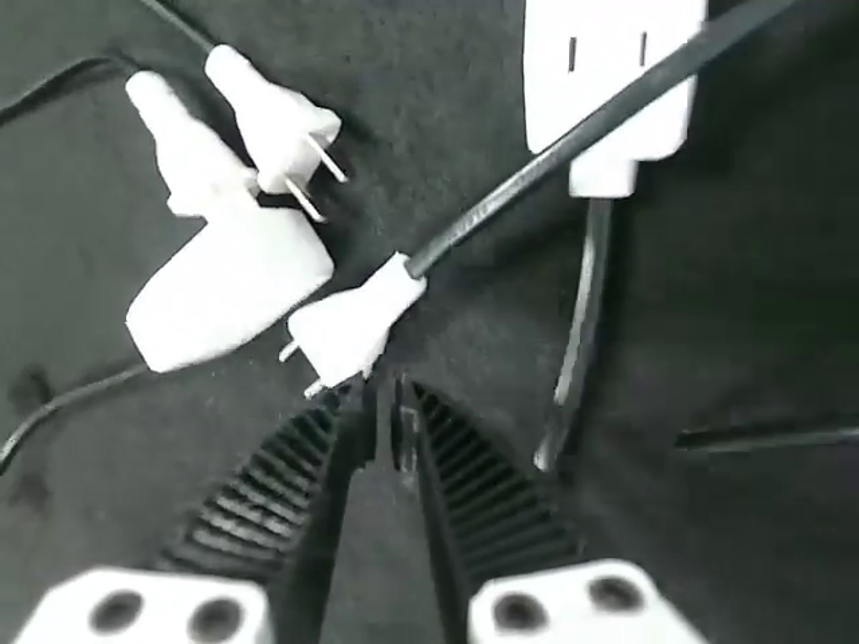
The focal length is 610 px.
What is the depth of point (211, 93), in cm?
16.6
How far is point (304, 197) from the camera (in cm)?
15.3
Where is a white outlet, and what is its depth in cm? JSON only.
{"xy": [614, 65], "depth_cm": 11.0}
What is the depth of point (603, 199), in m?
0.130
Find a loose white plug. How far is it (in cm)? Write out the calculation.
Location: (352, 329)
Endpoints: (307, 357), (426, 288)
Span in the image = √((426 − 307)² + (357 − 288)²) = 138 px
Real span ≈ 3.5 cm
Depth = focal length × real span ÷ span in the image = 610 × 3.5 ÷ 138 = 15.5 cm
